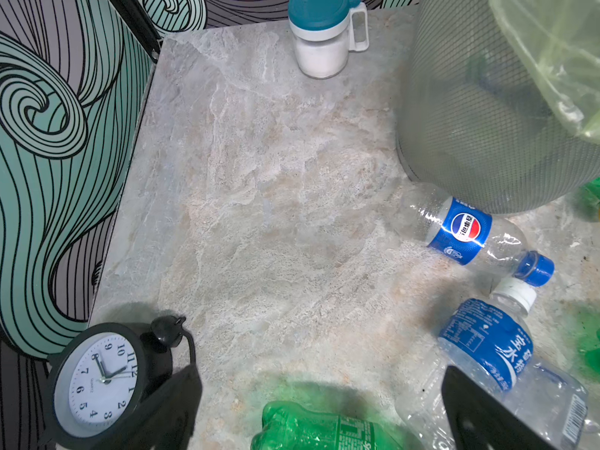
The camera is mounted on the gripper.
Q1. Which side of the black alarm clock, left or right from the camera's view, can a gripper come in from sideways with no risk of bumping the teal lid?
A1. left

Q2. If the image were flipped left-to-right, on which side of the teal lid would the blue-labelled bottle at (482, 241) be, left or right?
A2. left

Q3. Does nudging the black alarm clock toward the left edge of the picture mean closing in on the blue-labelled bottle at (482, 241) sideways?
A3. no

Q4. With a dark bar growing down from the image's top, would the teal lid stay uncovered longer than the black alarm clock?
A4. no

